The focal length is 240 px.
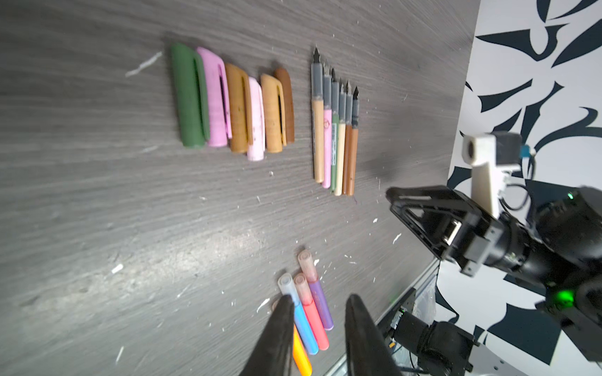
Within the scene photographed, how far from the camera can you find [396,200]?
0.278 meters

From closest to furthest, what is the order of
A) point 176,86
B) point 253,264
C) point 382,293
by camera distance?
point 176,86, point 253,264, point 382,293

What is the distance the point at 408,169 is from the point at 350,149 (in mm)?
211

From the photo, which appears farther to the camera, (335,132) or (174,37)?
(335,132)

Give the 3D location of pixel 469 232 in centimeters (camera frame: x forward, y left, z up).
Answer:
(25.1, -18.8, -4.6)

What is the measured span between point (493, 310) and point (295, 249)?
72.0 centimetres

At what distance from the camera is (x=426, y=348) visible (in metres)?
0.443

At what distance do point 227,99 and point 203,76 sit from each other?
0.019 metres

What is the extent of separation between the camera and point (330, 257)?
0.316 m

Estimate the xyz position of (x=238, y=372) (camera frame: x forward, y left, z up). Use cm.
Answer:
(24.8, 6.0, -17.0)

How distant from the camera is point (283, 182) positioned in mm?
230

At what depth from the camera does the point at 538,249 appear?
249mm

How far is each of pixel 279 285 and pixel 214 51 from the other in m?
0.206

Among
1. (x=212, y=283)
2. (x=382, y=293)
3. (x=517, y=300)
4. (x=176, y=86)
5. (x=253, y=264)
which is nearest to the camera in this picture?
(x=176, y=86)

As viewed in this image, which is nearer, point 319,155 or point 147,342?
point 147,342

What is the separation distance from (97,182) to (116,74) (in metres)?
0.057

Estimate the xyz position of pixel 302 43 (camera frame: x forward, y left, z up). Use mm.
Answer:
(208, -2, 123)

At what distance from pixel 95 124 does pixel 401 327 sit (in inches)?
22.59

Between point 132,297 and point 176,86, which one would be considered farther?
point 132,297

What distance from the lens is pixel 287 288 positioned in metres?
0.251

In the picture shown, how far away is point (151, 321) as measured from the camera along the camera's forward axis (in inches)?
7.08

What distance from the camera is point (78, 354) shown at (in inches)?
6.15

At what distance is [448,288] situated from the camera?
72.8 cm
